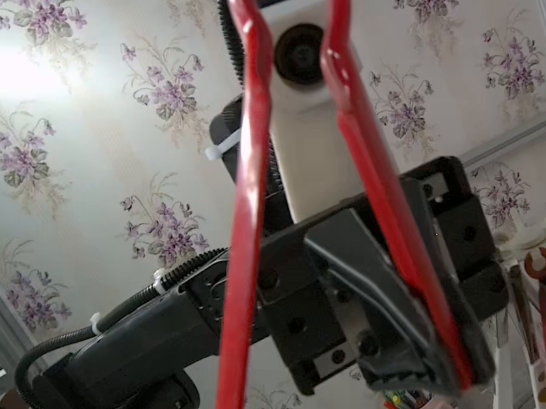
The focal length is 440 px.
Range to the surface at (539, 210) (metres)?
0.742 metres.

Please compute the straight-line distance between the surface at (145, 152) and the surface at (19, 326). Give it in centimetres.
32.8 centimetres.

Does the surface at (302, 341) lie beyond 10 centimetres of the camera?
Yes.

